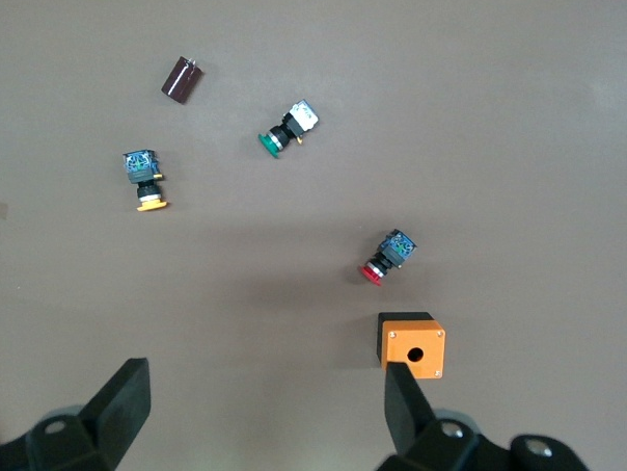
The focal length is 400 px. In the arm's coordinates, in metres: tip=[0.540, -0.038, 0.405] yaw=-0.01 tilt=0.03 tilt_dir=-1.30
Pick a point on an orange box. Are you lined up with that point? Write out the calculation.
Orange box: pixel (411, 338)
Going straight down, the gripper lands at: (284, 223)
Gap right in the picture ≈ 0.168 m
Gap up in the picture ≈ -0.149 m
Picture right, in the arm's axes = (cos(yaw), sin(yaw)) = (cos(-0.01), sin(-0.01)) = (1.000, -0.010)
Picture up, in the arm's axes = (-sin(yaw), cos(yaw)) = (0.010, 1.000)
Move = gap right × picture right + gap up × picture up = 0.168 × (1.000, -0.010) + (-0.149) × (0.010, 1.000) = (0.167, -0.151) m
Goal = tip + move = (0.540, -0.038) + (0.167, -0.151) = (0.707, -0.189) m
Length of the move = √(0.167² + (-0.151)²) = 0.225 m
Lined up (within 0.02 m)? 0.225 ≥ 0.02, so no
